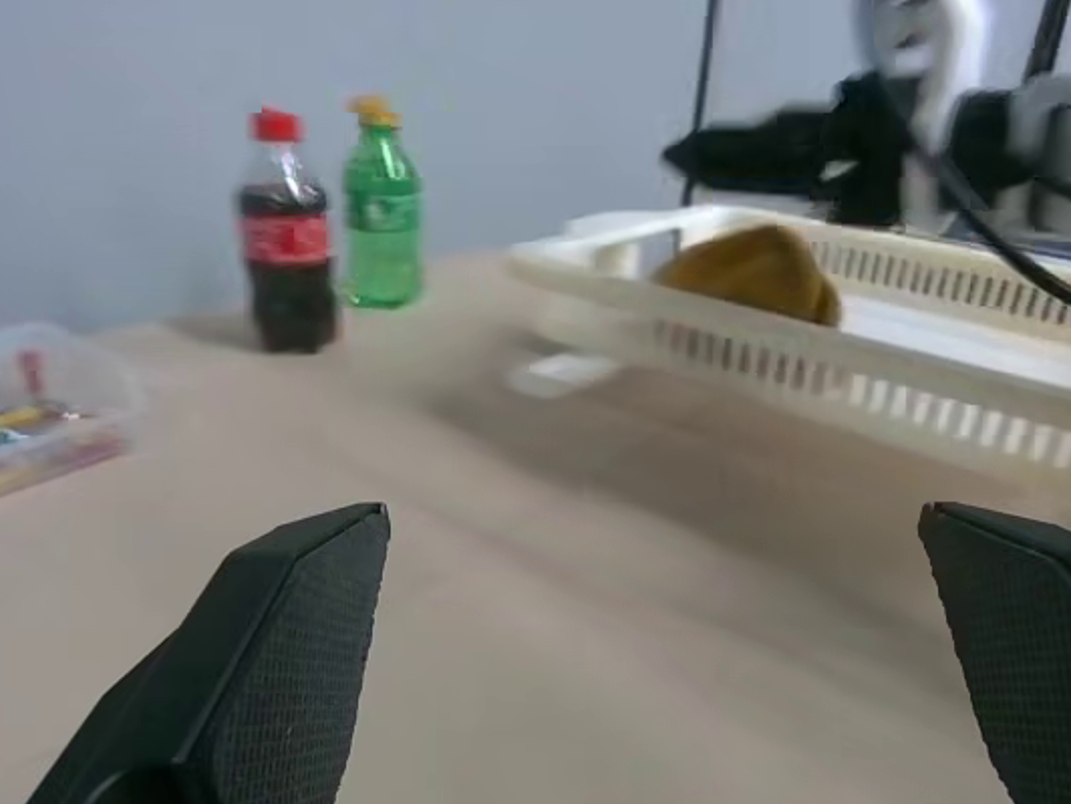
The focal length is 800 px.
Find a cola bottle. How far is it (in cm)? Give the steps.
Location: (282, 196)
Opposite edges: (274, 112), (296, 351)
Size in the image = sqrt((296 - 274)^2 + (351 - 112)^2) = 240 px
True size: about 14.8 cm
Depth = focal length * true size / size in the image = 800 * 14.8 / 240 = 49.3 cm
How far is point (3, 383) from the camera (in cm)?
42.4
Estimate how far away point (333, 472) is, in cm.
39.7
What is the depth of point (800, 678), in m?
0.285
